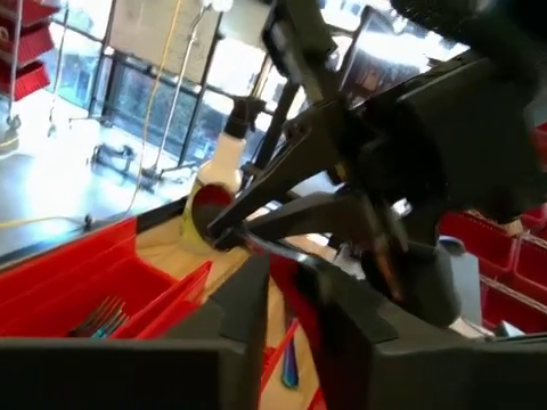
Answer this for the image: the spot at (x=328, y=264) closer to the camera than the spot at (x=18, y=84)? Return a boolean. True
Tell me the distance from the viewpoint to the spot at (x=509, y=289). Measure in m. 2.13 m
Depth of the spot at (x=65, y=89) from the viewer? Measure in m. 3.55 m
